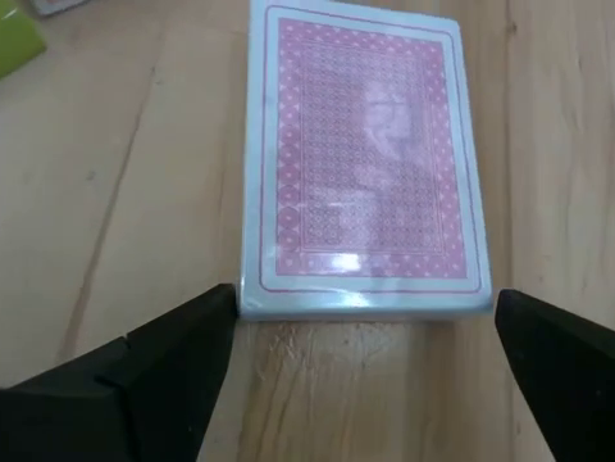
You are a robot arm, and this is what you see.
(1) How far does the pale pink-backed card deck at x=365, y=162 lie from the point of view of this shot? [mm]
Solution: 109
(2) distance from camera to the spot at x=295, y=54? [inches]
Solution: 4.5
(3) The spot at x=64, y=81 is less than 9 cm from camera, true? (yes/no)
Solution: no
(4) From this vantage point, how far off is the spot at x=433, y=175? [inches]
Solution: 4.4
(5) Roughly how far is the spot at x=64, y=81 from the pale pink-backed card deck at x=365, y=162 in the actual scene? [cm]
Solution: 8.9
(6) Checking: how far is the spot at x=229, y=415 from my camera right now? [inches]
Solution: 4.2
